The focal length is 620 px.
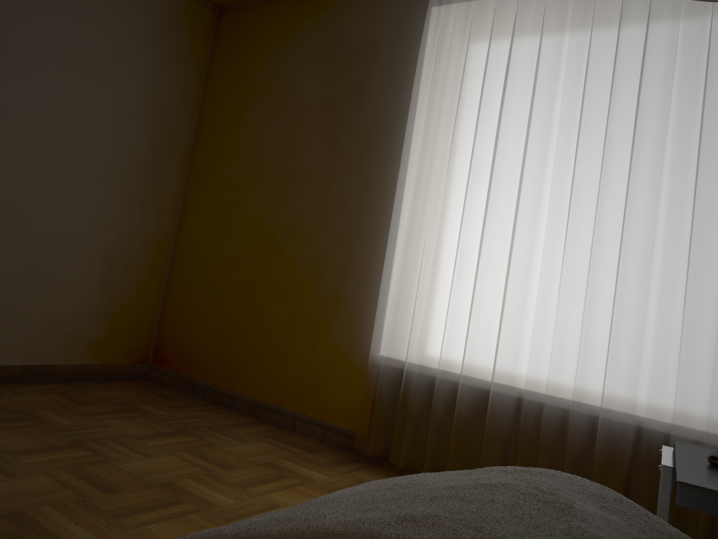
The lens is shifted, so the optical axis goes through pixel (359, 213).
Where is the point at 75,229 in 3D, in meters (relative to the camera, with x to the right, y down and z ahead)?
(-1.59, 0.09, 3.46)

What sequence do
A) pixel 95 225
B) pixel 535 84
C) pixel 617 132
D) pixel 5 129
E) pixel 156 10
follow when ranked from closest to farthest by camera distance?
pixel 617 132
pixel 535 84
pixel 5 129
pixel 95 225
pixel 156 10

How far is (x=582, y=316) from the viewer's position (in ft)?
7.82

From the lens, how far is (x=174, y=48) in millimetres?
3925

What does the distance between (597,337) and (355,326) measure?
46.2 inches

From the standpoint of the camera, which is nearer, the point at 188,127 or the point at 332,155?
the point at 332,155

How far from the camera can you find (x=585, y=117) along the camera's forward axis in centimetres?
251

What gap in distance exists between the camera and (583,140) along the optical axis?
8.18 feet

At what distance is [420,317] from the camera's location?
2774 millimetres

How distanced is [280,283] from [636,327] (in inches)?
72.7

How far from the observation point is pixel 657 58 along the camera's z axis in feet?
7.87

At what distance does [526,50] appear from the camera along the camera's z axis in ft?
8.99

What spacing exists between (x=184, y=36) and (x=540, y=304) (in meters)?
2.81

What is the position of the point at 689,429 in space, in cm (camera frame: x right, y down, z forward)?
(113, 74, 211)

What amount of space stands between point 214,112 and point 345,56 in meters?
1.04

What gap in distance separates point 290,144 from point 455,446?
187cm

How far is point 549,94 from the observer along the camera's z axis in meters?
2.60

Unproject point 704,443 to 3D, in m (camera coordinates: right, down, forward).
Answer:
(1.16, 0.77, 2.08)

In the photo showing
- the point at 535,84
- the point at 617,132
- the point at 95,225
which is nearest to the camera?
the point at 617,132

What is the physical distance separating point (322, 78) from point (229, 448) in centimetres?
199

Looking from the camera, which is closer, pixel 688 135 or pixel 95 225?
pixel 688 135

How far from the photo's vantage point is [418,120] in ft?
9.79

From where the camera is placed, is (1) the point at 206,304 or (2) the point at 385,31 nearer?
(2) the point at 385,31
